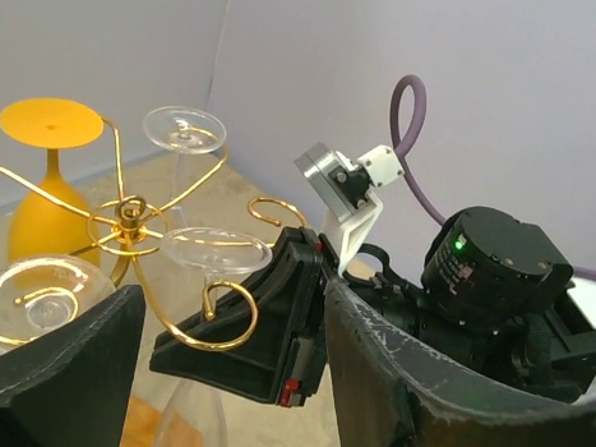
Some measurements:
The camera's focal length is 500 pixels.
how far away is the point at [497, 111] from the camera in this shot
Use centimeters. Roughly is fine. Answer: 73 centimeters
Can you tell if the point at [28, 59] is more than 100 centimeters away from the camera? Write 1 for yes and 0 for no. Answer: 0
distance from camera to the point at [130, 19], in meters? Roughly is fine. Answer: 0.76 meters
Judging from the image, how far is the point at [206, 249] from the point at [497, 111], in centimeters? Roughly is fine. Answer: 57 centimeters
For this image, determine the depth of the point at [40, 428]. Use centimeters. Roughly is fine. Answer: 7 centimeters
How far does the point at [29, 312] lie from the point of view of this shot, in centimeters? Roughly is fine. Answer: 24 centimeters
